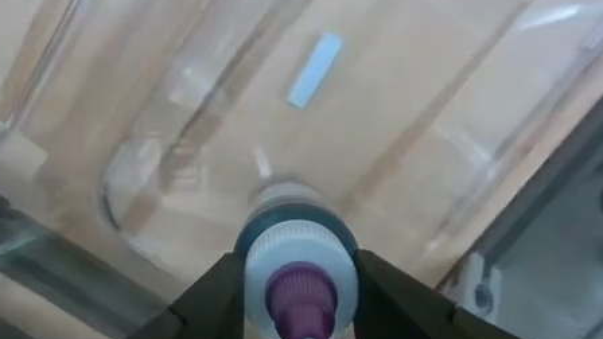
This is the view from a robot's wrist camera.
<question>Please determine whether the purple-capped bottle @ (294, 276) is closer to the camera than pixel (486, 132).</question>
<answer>yes</answer>
